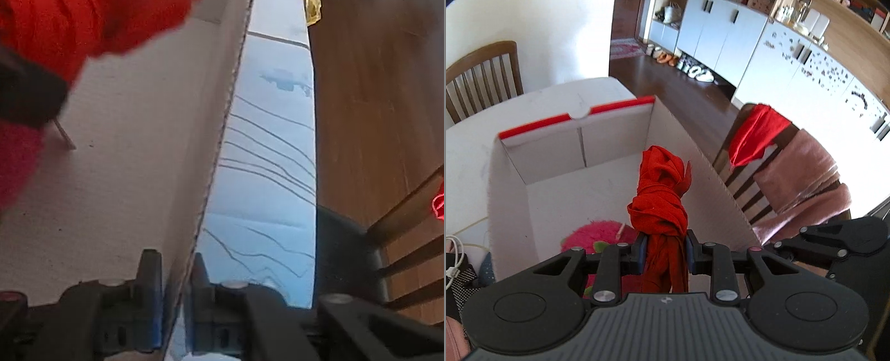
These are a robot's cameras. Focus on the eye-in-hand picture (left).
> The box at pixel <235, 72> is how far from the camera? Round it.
0.18 meters
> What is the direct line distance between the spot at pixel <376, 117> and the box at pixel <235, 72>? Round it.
1.29 meters
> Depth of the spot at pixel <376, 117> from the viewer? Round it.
1.37 meters
